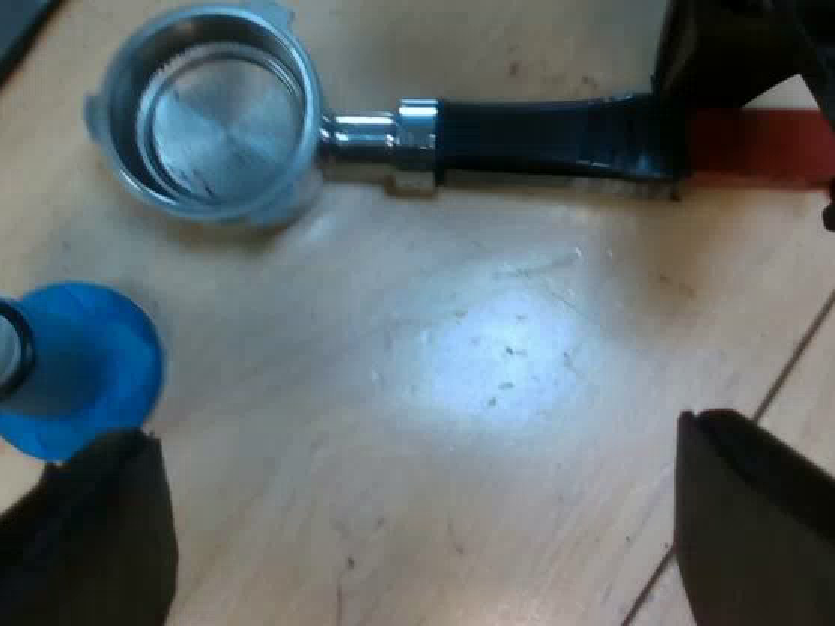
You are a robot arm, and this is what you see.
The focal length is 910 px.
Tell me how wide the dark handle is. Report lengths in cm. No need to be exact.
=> 2
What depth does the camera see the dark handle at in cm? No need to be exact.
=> 26
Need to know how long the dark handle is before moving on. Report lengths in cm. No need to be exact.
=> 7
